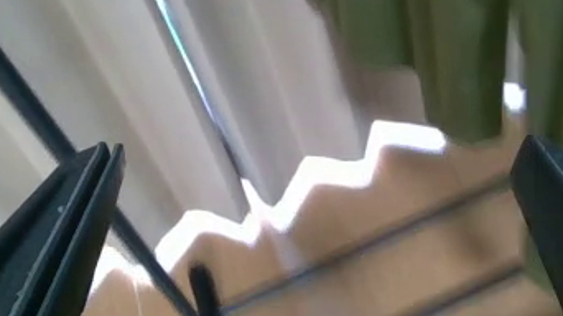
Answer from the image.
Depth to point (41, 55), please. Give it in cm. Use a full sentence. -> Point (41, 55) lies at roughly 64.0 centimetres from the camera.
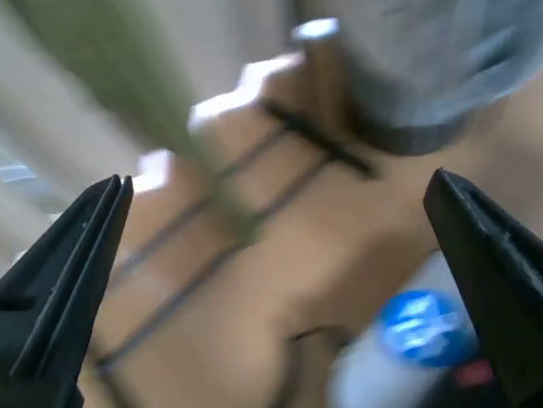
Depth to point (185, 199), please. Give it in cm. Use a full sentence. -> Point (185, 199) lies at roughly 95.3 centimetres from the camera.
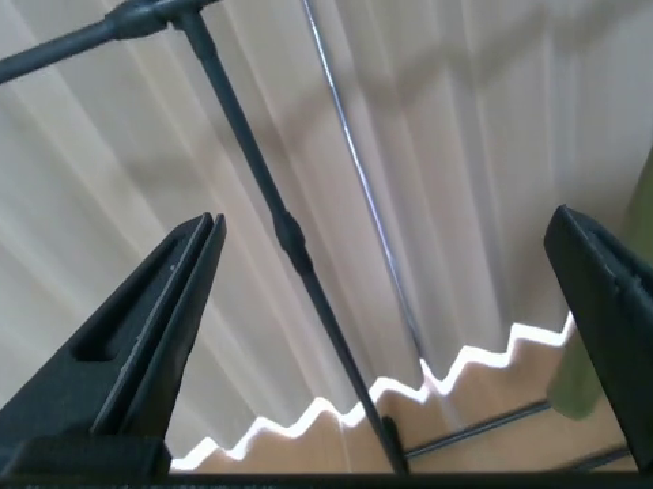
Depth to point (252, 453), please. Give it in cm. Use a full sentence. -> Point (252, 453) lies at roughly 116.8 centimetres from the camera.
